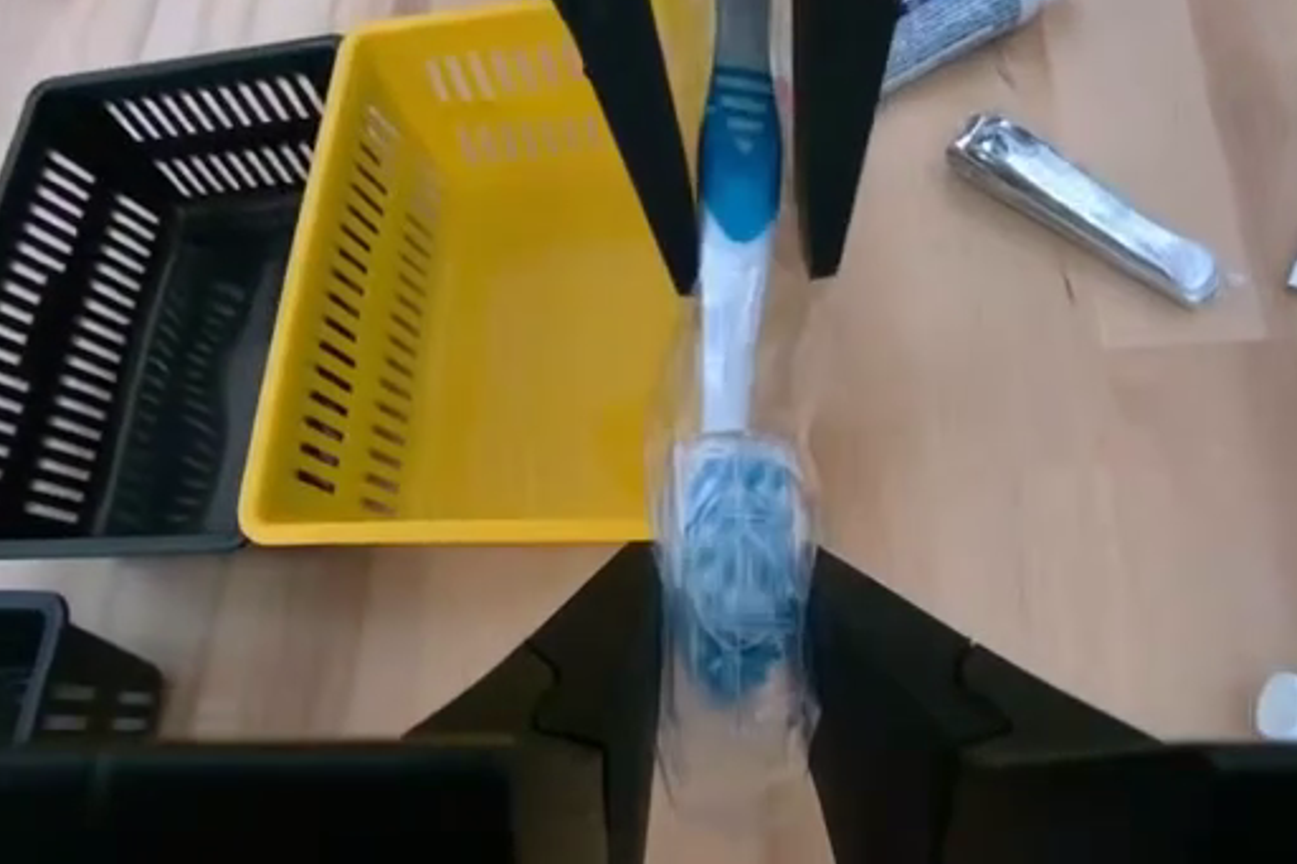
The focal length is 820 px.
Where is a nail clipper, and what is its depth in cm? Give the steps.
Position in the image: (1088, 209)
Edge pixels: (960, 132), (1216, 286)
Span in the image = √((1216 − 960)² + (286 − 132)²) = 299 px
Actual span ≈ 8.0 cm
Depth = focal length × actual span / span in the image = 820 × 8.0 / 299 = 21.9 cm
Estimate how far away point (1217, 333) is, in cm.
21.4
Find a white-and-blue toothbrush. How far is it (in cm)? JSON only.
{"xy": [725, 361], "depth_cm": 10.9}
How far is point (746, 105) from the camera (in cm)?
12.1
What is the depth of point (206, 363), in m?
0.276
